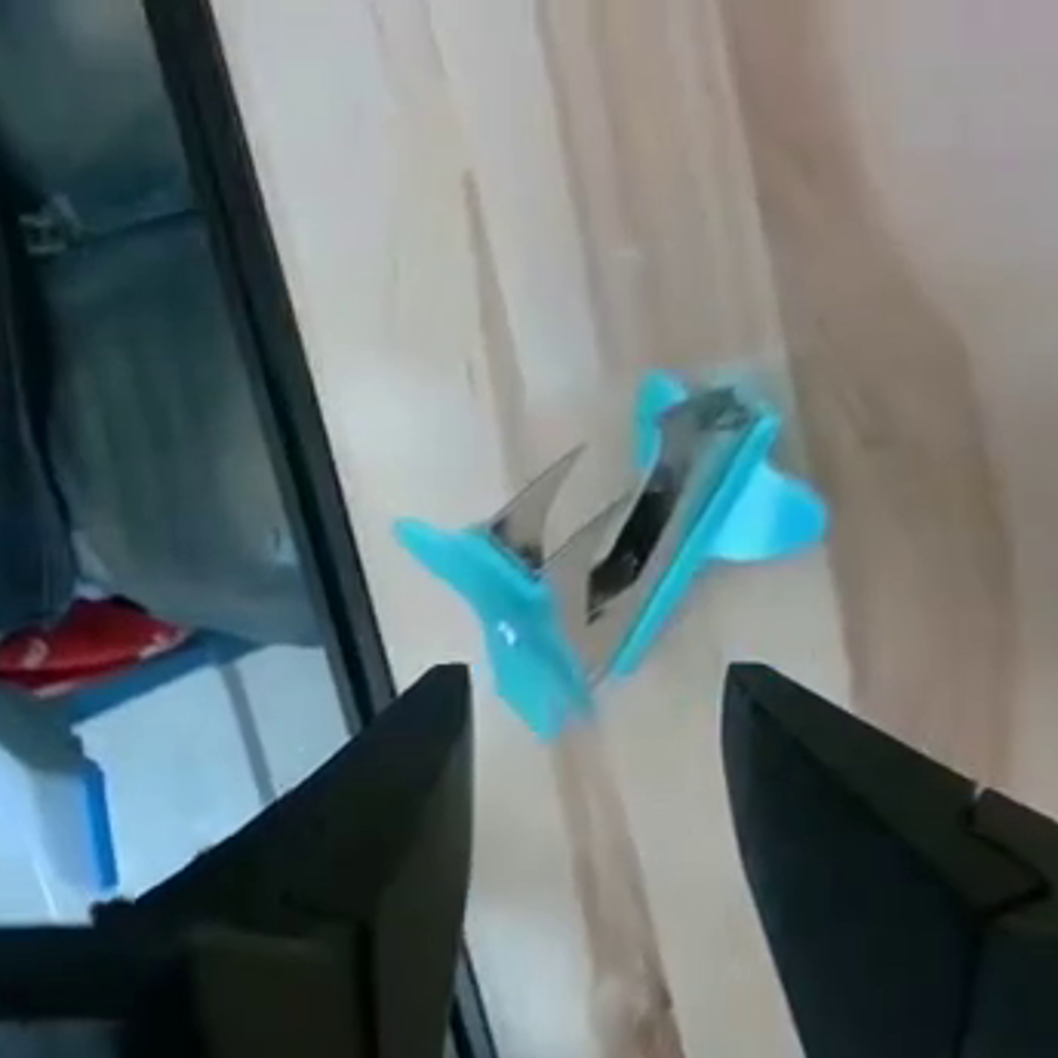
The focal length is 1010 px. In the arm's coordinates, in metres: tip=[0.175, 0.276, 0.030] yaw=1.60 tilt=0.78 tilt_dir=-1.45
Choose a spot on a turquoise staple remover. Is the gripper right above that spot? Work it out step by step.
Turquoise staple remover: pixel (607, 555)
Spot straight below the gripper: (820, 599)
Error right in the image ≈ -0.023 m
Error up in the image ≈ 0.006 m
Image right, in the arm's axes = (cos(yaw), sin(yaw)) = (cos(1.60), sin(1.60)) = (-0.029, 1.000)
Image up, in the arm's axes = (-sin(yaw), cos(yaw)) = (-1.000, -0.029)
Move = error right * image right + error up * image up = -0.023 * (-0.029, 1.000) + 0.006 * (-1.000, -0.029) = (-0.005, -0.023) m
Goal = tip + move = (0.175, 0.276) + (-0.005, -0.023) = (0.170, 0.253) m
Distance to move = sqrt((-0.005)^2 + (-0.023)^2) = 0.024 m
Lined up (within 0.02 m)? 0.024 >= 0.02, so no
